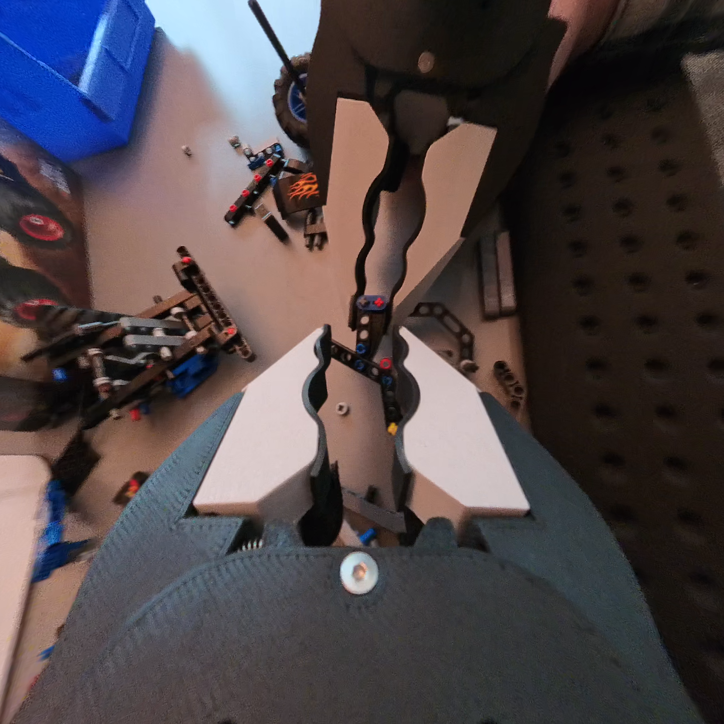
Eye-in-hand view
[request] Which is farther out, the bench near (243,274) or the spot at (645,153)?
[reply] The bench near (243,274)
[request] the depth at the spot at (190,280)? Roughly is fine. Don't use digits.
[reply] Twenty centimetres
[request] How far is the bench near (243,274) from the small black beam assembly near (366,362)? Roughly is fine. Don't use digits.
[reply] Fourteen centimetres
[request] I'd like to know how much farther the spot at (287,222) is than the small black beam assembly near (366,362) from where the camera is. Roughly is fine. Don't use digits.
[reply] Eight centimetres
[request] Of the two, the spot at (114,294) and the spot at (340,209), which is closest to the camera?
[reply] The spot at (340,209)
